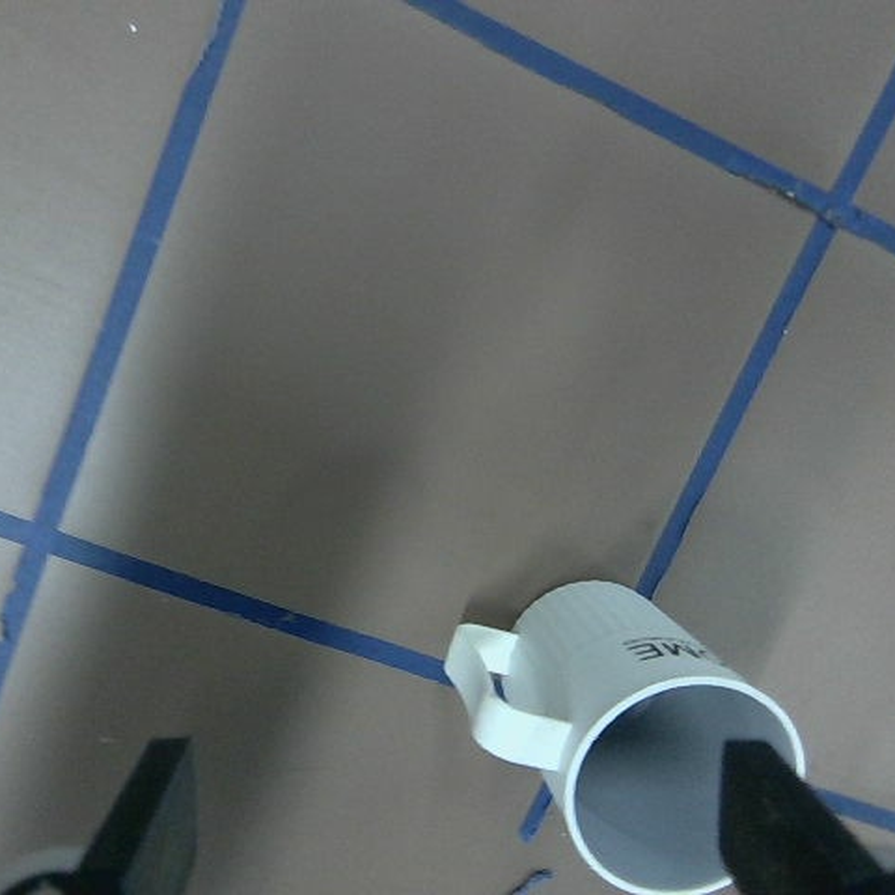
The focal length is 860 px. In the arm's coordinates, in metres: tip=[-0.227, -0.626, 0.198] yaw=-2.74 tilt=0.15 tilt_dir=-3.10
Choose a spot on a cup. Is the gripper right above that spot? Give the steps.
Cup: pixel (616, 703)
Going straight down, the gripper lands at: (350, 516)
Gap right in the picture ≈ 0.076 m
Gap up in the picture ≈ -0.044 m
Picture right, in the arm's axes = (cos(yaw), sin(yaw)) = (cos(-2.74), sin(-2.74)) = (-0.920, -0.391)
Picture up, in the arm's axes = (-sin(yaw), cos(yaw)) = (0.391, -0.920)
Move = gap right · picture right + gap up · picture up = 0.076 · (-0.920, -0.391) + (-0.044) · (0.391, -0.920) = (-0.087, 0.011) m
Goal = tip + move = (-0.227, -0.626) + (-0.087, 0.011) = (-0.314, -0.615) m
Length of the move = √((-0.087)² + 0.011²) = 0.088 m
Lined up (within 0.02 m)? 0.088 ≥ 0.02, so no
